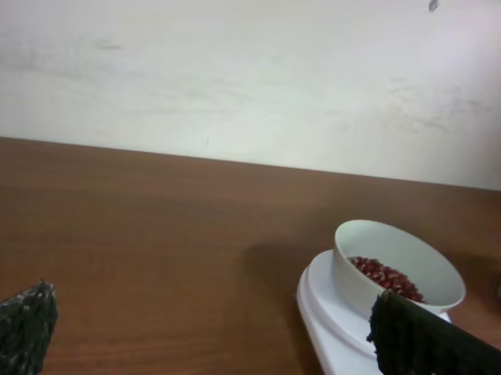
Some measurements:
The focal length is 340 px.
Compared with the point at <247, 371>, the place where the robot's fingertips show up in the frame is higher.
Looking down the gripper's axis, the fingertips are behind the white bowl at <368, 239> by 9.6 inches.
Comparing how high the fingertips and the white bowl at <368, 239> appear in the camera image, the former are lower.
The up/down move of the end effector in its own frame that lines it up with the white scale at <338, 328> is 6.8 inches down.
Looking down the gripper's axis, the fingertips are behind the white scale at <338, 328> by 5.7 inches.
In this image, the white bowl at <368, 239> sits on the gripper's right.
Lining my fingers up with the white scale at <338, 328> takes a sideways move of 4.2 inches right.
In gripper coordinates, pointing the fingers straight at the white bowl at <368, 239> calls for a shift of 6.6 inches right and 5.7 inches down.
